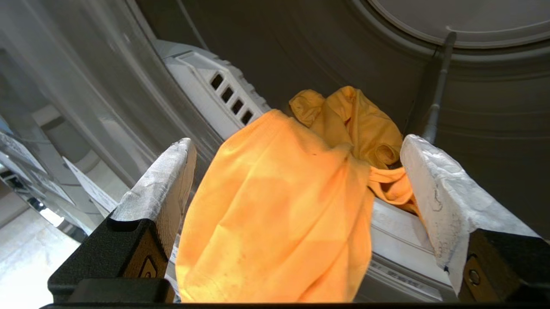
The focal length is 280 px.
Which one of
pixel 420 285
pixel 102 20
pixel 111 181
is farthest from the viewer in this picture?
pixel 111 181

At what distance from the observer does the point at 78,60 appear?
0.551ft

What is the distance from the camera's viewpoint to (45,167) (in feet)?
1.546

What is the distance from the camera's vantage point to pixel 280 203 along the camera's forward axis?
163 millimetres

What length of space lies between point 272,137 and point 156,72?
76mm

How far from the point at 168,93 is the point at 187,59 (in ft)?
0.074

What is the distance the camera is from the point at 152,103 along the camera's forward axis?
17.1cm

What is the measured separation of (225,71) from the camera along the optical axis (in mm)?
175

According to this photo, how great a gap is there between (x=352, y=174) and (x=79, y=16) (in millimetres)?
174

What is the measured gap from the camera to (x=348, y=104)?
0.398 meters

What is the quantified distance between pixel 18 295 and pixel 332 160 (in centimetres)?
165.4

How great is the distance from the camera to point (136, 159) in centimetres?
20.9

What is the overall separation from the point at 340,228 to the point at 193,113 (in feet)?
0.354

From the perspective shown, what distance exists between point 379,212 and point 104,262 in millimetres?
161

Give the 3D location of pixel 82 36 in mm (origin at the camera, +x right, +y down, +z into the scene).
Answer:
(-108, -65, 154)

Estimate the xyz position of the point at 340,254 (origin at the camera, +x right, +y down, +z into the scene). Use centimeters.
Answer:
(3.5, 5.5, 15.1)

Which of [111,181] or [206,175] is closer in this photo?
[206,175]

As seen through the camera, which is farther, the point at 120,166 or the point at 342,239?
the point at 120,166

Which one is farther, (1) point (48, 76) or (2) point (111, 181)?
(2) point (111, 181)

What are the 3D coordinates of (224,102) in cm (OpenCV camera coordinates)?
(-3.2, -3.3, 17.6)

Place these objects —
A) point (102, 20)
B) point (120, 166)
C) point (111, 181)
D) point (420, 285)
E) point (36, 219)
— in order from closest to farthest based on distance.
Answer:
point (102, 20) → point (420, 285) → point (120, 166) → point (111, 181) → point (36, 219)

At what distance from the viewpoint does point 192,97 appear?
0.163 meters

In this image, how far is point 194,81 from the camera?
16.3 centimetres
